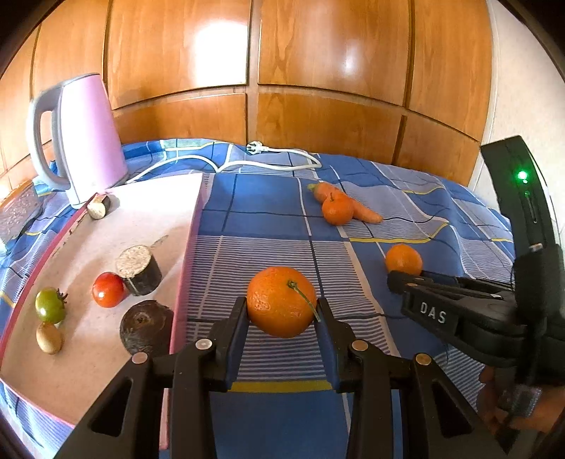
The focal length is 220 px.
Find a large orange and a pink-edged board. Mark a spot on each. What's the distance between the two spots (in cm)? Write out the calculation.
Large orange: pixel (277, 309), depth ≈ 10.1 cm
Pink-edged board: pixel (158, 212), depth ≈ 24.1 cm
Offset in the image plane ≈ 17.0 cm
Depth offset = 24.1 - 10.1 = 14.0 cm
Straight-line distance = √(offset in the image plane² + depth offset²) = √(17.0² + 14.0²) = 22.0 cm
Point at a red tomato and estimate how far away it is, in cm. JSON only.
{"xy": [108, 286], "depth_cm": 12.3}
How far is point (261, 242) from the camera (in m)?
0.218
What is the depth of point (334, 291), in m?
0.173
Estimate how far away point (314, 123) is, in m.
0.440
